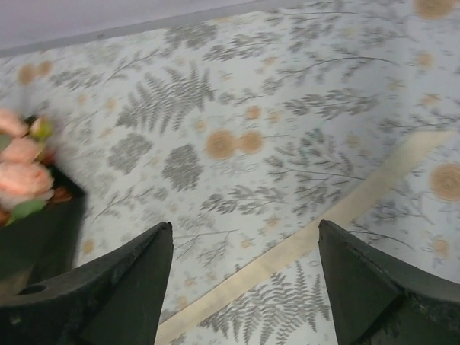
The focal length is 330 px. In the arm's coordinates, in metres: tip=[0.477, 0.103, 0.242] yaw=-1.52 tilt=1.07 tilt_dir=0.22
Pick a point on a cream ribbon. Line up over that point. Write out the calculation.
Cream ribbon: pixel (292, 249)
Spot straight below the gripper: (311, 235)
Gap right in the image ≈ -0.023 m
Gap up in the image ≈ -0.015 m
Image right, in the arm's axes = (cos(yaw), sin(yaw)) = (cos(-1.52), sin(-1.52)) = (0.051, -0.999)
Image up, in the arm's axes = (-sin(yaw), cos(yaw)) = (0.999, 0.051)
Move = gap right · image right + gap up · image up = -0.023 · (0.051, -0.999) + (-0.015) · (0.999, 0.051) = (-0.016, 0.022) m
Target = tip + move = (0.477, 0.103) + (-0.016, 0.022) = (0.461, 0.125) m
Distance to move = √((-0.016)² + 0.022²) = 0.027 m
Lined up to begin with (within 0.02 m)? 0.027 ≥ 0.02, so no
